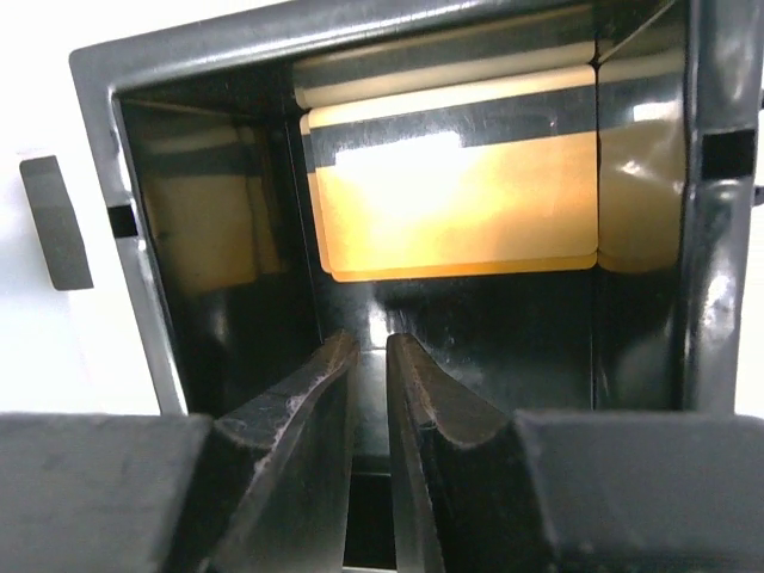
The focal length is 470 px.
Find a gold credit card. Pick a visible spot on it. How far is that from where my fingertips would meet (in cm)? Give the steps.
Where the fingertips would meet: at (371, 341), depth ≈ 14.9 cm
Gold credit card: at (470, 178), depth ≈ 14.5 cm
Forward = object depth - fingertip depth = 14.5 - 14.9 = -0.4 cm
Right of the fingertips ≈ 3.1 cm
Down from the fingertips ≈ -5.1 cm
Distance = sqrt(forward^2 + right^2 + down^2) = sqrt((-0.4)^2 + 3.1^2 + (-5.1)^2) = 6.0 cm
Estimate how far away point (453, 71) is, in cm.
11.8
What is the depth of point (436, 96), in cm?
14.0
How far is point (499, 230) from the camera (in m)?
0.15
